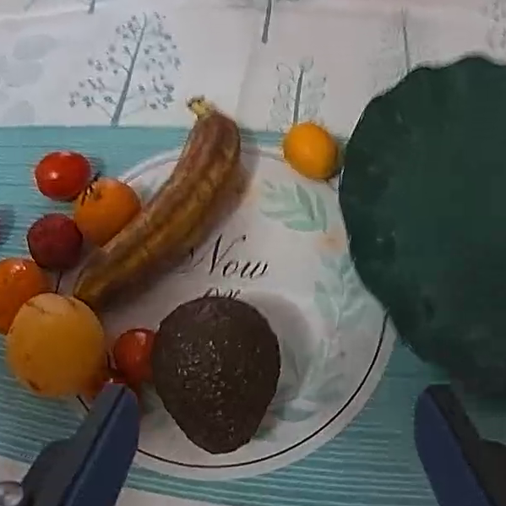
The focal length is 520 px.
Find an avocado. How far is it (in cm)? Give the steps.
Location: (215, 372)
Edge pixels: (168, 315), (264, 418)
Size in the image = sqrt((264 - 168)^2 + (418 - 315)^2) = 141 px
Physical size: about 6.5 cm
Depth = focal length * physical size / size in the image = 520 * 6.5 / 141 = 24.0 cm
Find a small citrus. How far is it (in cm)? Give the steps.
Location: (312, 150)
Edge pixels: (284, 136), (339, 164)
Size in the image = sqrt((339 - 284)^2 + (164 - 136)^2) = 62 px
Physical size: about 3.7 cm
Depth = focal length * physical size / size in the image = 520 * 3.7 / 62 = 31.0 cm
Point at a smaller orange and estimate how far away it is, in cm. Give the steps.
Location: (106, 209)
Edge pixels: (81, 232), (127, 185)
Size in the image = sqrt((127 - 81)^2 + (232 - 185)^2) = 66 px
Physical size: about 3.8 cm
Depth = focal length * physical size / size in the image = 520 * 3.8 / 66 = 29.9 cm
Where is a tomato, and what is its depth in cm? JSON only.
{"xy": [62, 174], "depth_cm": 30.2}
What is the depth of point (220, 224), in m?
0.308
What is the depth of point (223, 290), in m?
0.289
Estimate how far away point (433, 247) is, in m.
0.286
